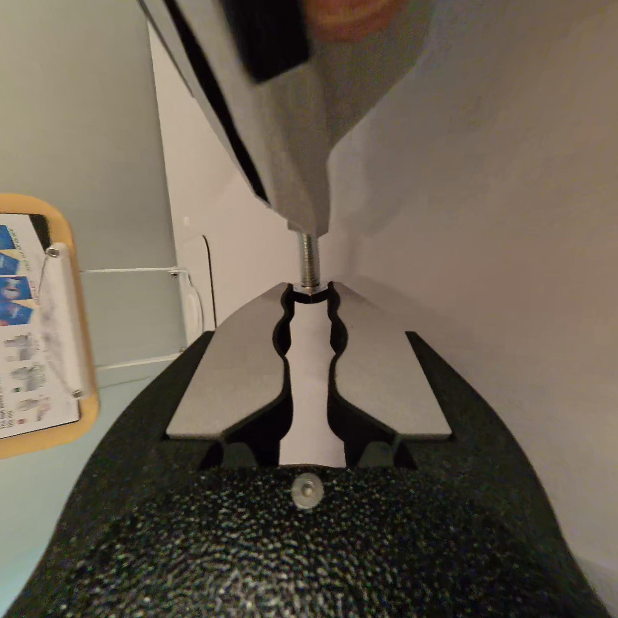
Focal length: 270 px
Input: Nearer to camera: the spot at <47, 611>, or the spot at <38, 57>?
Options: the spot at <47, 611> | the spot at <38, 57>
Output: the spot at <47, 611>
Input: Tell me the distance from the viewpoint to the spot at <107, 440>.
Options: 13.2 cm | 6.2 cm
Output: 6.2 cm
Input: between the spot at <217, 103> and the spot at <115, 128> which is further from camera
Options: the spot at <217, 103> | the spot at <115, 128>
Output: the spot at <115, 128>
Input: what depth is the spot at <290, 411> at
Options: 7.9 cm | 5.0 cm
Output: 7.9 cm
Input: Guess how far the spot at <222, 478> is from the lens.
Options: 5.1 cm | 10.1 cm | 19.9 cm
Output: 5.1 cm
